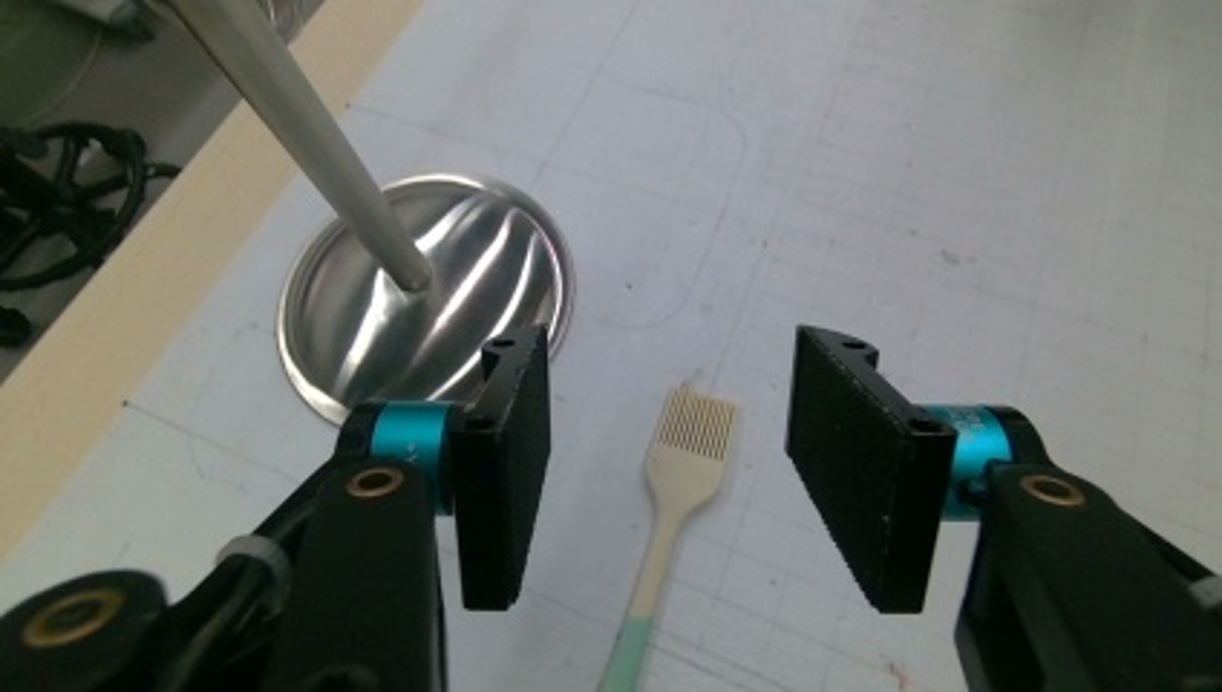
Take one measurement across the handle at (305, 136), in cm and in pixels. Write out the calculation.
Actual size ≈ 1.7 cm
Opposite edges: (290, 149), (330, 117)
Size in pixels = √((330 − 290)² + (149 − 117)²) = 51 px
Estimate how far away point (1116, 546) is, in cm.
6.0
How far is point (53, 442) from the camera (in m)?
0.292
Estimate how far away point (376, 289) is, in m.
0.302
